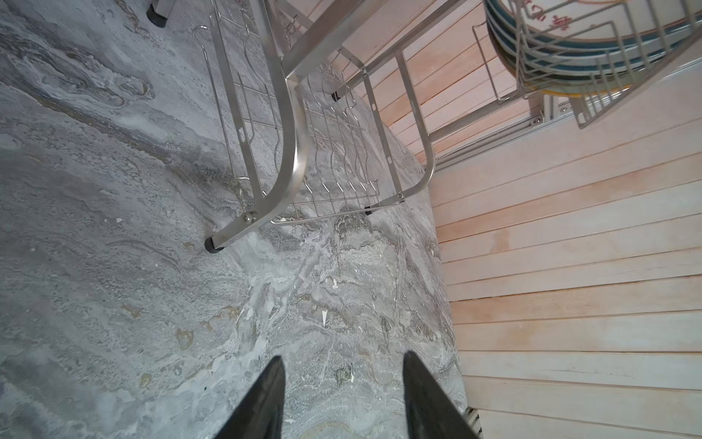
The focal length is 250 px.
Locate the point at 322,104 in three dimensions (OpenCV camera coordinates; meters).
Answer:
(-0.041, -0.207, 0.452)

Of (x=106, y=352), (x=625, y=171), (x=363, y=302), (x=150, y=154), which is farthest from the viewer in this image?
(x=625, y=171)

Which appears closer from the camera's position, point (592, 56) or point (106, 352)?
point (106, 352)

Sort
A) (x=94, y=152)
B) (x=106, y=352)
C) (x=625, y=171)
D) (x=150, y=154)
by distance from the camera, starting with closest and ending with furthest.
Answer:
(x=106, y=352) → (x=94, y=152) → (x=150, y=154) → (x=625, y=171)

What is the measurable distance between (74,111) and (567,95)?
0.453m

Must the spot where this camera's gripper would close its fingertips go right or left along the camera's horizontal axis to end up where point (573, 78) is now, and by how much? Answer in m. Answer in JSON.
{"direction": "right", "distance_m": 0.216}

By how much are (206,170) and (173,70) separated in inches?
3.99

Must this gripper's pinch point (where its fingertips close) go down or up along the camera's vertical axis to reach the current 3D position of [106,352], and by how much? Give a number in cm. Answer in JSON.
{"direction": "down", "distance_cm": 3.1}

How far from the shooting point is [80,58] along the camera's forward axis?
0.195 m

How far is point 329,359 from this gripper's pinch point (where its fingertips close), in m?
0.247

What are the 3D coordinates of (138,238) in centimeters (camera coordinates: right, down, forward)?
(-16.4, 1.0, 19.5)

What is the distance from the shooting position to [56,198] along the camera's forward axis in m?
0.166

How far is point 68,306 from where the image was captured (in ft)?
0.519

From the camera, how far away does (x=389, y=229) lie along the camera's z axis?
53.5cm

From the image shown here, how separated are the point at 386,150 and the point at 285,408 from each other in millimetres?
376

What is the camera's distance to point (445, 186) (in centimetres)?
85.1

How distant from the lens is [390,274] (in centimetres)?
49.0

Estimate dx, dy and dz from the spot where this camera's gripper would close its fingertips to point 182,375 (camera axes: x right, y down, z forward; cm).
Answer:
(-12.9, 6.2, 10.0)

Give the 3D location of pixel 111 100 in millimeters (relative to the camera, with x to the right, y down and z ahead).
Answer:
(-194, -96, 204)

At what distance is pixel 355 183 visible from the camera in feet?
1.557

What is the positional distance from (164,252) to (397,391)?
1.297ft

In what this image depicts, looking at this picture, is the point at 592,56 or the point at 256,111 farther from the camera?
the point at 256,111

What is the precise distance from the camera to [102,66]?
0.205 meters

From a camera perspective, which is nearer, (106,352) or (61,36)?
(106,352)

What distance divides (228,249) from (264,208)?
0.102 metres

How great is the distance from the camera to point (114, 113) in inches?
8.00

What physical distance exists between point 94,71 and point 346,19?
0.220m
